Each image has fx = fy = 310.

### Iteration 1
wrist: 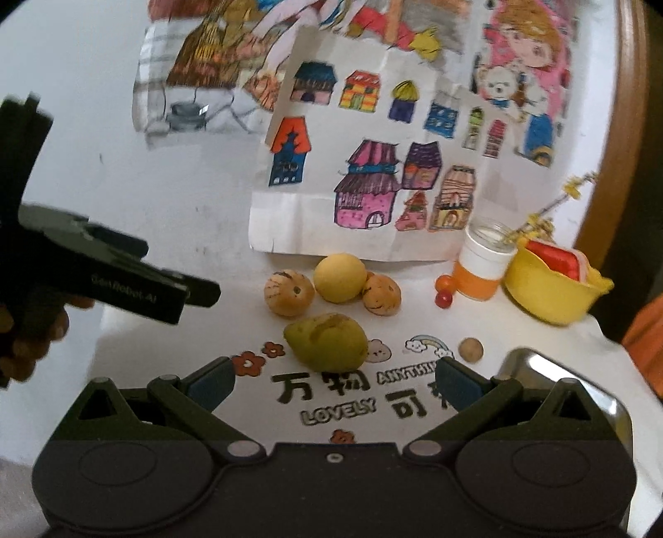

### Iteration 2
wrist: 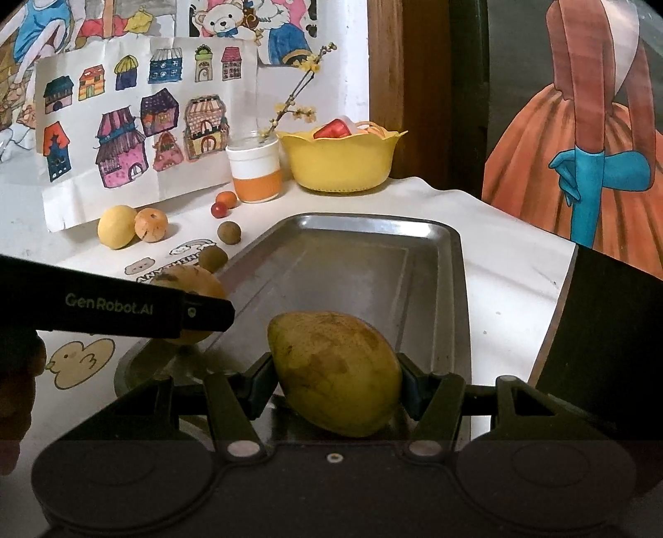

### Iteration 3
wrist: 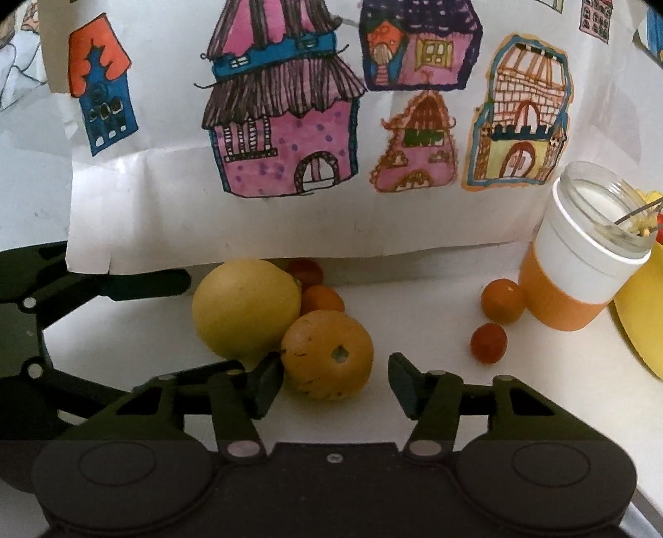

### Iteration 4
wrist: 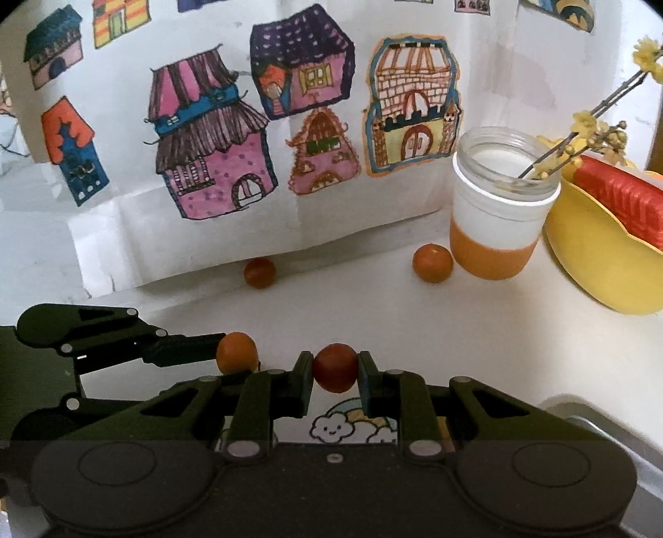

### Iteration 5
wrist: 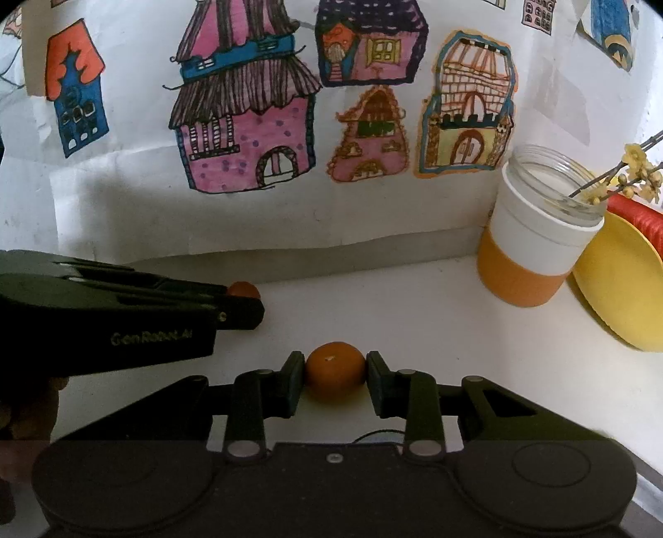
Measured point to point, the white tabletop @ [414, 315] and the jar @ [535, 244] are 9.7 cm apart.
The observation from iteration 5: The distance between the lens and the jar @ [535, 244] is 17.3 cm.
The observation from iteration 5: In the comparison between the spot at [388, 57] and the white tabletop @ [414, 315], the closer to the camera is the spot at [388, 57].
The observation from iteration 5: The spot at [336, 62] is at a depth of 12.4 cm.
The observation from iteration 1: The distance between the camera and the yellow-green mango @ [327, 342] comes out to 24.9 cm.
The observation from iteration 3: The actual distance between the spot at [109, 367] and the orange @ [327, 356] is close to 15.4 cm.
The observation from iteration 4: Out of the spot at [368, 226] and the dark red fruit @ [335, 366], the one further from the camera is the spot at [368, 226].
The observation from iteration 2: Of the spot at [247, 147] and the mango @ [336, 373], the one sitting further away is the spot at [247, 147].
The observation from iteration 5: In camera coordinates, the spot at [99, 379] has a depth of 15.0 cm.
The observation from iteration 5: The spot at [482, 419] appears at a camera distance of 6.5 cm.
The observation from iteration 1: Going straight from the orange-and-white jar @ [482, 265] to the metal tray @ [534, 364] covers 16.0 cm.
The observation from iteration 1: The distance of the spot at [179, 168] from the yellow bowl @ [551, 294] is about 51.6 cm.
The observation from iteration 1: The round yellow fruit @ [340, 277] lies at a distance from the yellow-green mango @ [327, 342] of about 11.5 cm.
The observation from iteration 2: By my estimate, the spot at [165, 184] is 39.9 cm from the camera.
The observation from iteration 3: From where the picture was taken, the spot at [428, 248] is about 20.1 cm away.
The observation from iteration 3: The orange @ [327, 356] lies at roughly 14.5 cm from the camera.
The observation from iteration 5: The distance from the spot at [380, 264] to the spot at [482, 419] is 18.1 cm.
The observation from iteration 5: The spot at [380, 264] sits 23.9 cm from the camera.
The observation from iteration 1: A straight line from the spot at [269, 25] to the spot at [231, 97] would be 8.8 cm long.
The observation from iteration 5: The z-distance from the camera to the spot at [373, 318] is 20.5 cm.
